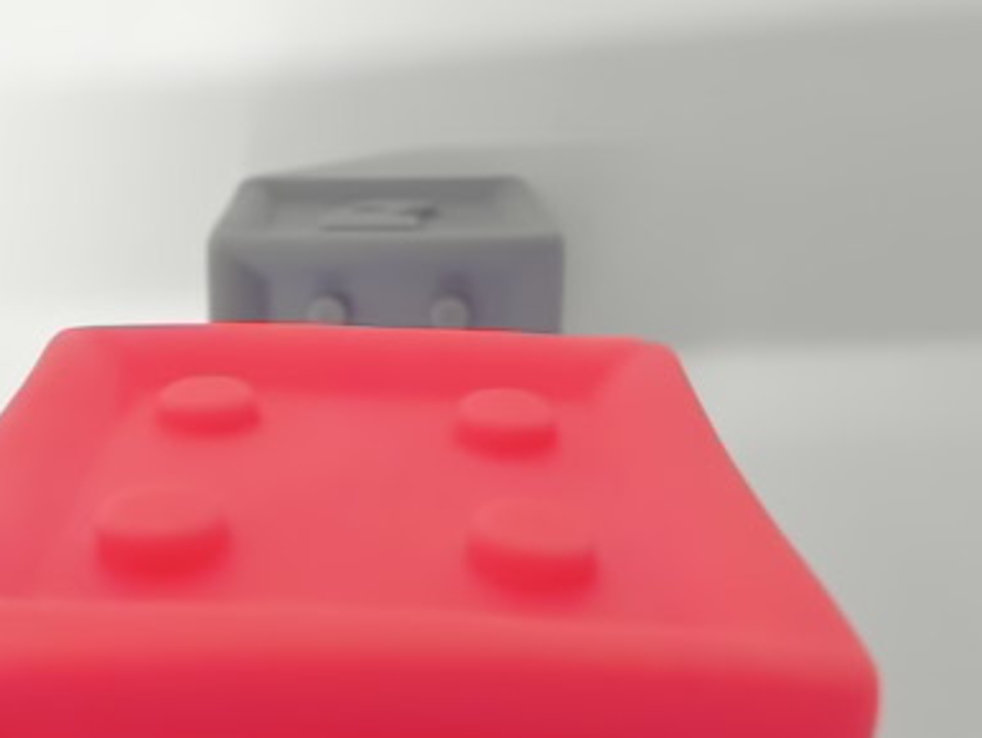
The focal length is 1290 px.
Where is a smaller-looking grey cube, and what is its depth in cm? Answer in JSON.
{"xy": [390, 253], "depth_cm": 19.7}
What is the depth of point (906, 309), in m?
0.25
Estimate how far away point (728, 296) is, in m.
0.25
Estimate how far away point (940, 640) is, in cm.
27.1
